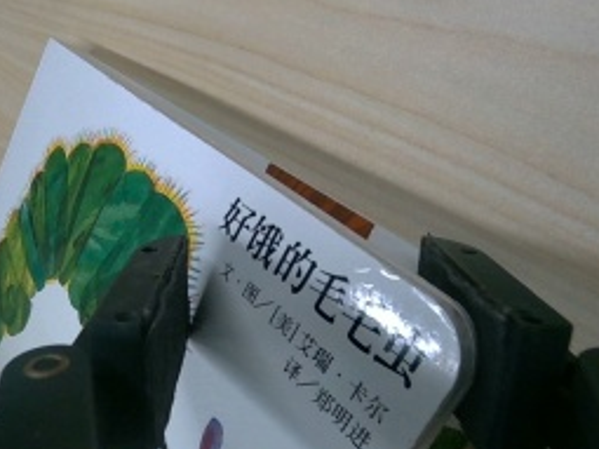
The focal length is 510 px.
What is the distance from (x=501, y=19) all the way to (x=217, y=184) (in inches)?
2.93

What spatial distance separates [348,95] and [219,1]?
2.34 inches

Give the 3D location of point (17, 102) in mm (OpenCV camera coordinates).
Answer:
(-123, -53, 214)

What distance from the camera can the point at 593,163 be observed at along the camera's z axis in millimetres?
109

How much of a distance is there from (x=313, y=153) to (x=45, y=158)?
0.097 metres

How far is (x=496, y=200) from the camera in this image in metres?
0.116

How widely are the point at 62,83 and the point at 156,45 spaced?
3.6cm

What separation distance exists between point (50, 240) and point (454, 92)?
5.05 inches

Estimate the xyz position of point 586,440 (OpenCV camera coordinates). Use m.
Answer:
(0.036, 0.027, 0.066)

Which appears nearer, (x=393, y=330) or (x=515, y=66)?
(x=393, y=330)

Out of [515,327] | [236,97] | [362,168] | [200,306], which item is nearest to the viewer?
[515,327]

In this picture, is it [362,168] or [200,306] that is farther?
[362,168]

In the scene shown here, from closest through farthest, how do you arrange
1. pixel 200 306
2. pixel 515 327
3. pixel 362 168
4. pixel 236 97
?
pixel 515 327
pixel 200 306
pixel 362 168
pixel 236 97

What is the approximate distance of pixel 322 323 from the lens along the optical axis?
8.5 centimetres

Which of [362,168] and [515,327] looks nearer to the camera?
[515,327]

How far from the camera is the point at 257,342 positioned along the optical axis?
92 mm

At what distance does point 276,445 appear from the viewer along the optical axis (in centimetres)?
8.7

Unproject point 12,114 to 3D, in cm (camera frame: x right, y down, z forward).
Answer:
(-12.6, -4.9, 21.5)

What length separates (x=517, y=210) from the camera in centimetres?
11.4

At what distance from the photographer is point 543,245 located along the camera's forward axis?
11.1 cm

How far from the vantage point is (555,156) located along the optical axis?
112 mm

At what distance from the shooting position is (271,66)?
15.0 centimetres
